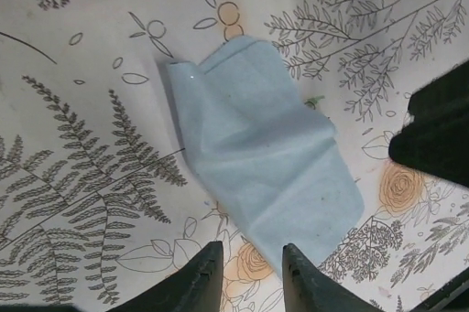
Any idea how wide the light blue cloth is? Use cm. Round it.
about 7 cm
How far is the light blue cloth from me, looking through this camera? Use cm. Round it.
about 17 cm
